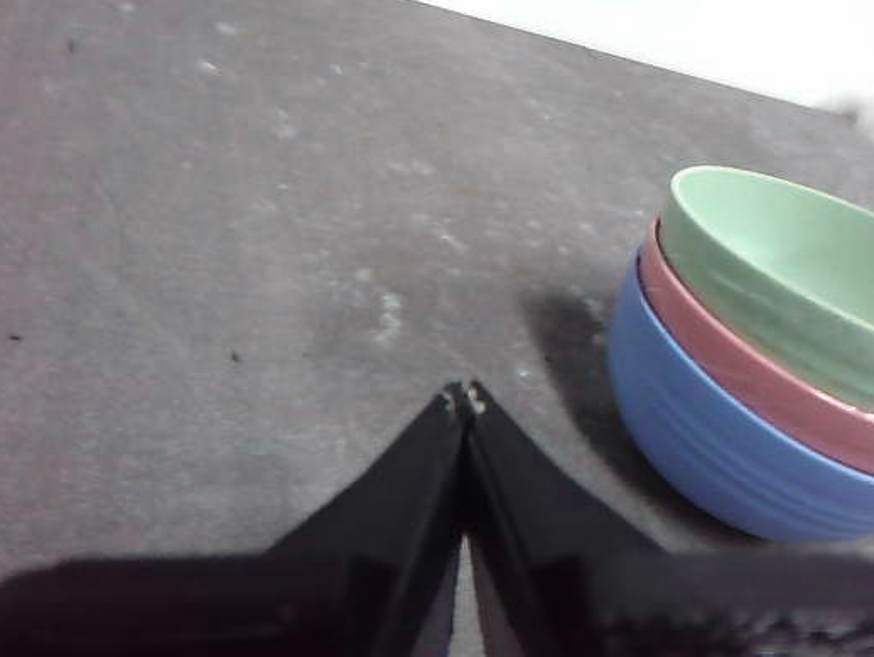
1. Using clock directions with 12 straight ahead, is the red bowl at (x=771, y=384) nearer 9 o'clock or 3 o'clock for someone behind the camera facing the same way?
3 o'clock
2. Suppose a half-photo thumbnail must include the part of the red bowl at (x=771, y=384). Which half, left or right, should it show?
right
